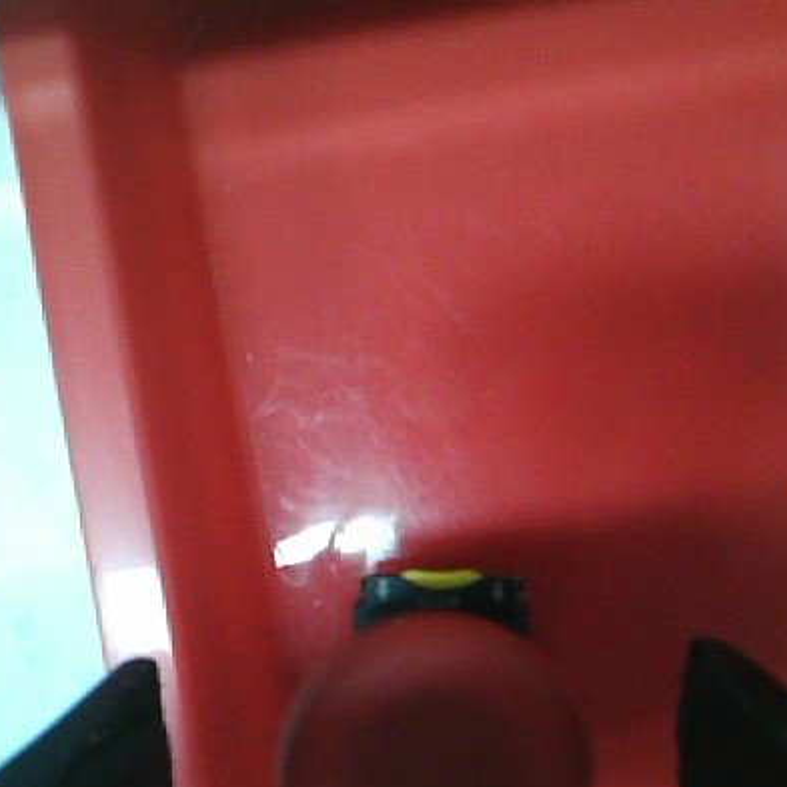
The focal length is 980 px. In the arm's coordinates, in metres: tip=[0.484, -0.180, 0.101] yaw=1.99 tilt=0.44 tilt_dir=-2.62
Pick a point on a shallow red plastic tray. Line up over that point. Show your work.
Shallow red plastic tray: pixel (647, 309)
Going straight down, the gripper lands at: (442, 726)
Error right in the image: about 0.038 m
Error up in the image: about 0.066 m
Image right, in the arm's axes = (cos(yaw), sin(yaw)) = (cos(1.99), sin(1.99)) = (-0.407, 0.913)
Image up, in the arm's axes = (-sin(yaw), cos(yaw)) = (-0.913, -0.407)
Move = error right * image right + error up * image up = 0.038 * (-0.407, 0.913) + 0.066 * (-0.913, -0.407) = (-0.076, 0.008) m
Target = tip + move = (0.484, -0.180) + (-0.076, 0.008) = (0.408, -0.172) m
Length of the move = sqrt((-0.076)^2 + 0.008^2) = 0.076 m
Lined up to begin with (within 0.02 m)? 0.076 >= 0.02, so no
